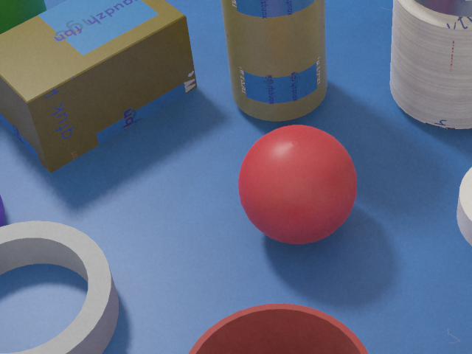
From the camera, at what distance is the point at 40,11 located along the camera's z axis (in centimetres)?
68.0

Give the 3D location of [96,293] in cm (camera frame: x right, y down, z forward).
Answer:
(-7.4, 6.2, 51.6)

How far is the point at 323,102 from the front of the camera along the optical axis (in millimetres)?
635

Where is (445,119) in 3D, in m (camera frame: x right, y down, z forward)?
(0.129, -0.036, 0.596)

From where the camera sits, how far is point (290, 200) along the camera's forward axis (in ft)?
1.679

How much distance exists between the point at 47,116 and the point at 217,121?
11.2 centimetres

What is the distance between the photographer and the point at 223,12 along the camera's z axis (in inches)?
22.86

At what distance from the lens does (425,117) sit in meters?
0.602

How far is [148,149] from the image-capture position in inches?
24.41

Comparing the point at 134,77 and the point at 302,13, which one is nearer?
the point at 302,13

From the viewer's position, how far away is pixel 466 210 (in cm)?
53.9

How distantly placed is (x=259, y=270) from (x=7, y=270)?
14.7 centimetres

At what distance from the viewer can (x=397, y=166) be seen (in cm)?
59.1

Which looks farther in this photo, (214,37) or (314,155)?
(214,37)

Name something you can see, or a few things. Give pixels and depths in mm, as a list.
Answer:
- ball (297, 184): 510 mm

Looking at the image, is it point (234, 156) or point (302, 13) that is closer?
point (302, 13)

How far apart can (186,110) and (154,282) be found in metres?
0.140

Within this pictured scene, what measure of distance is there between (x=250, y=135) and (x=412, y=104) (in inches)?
4.09
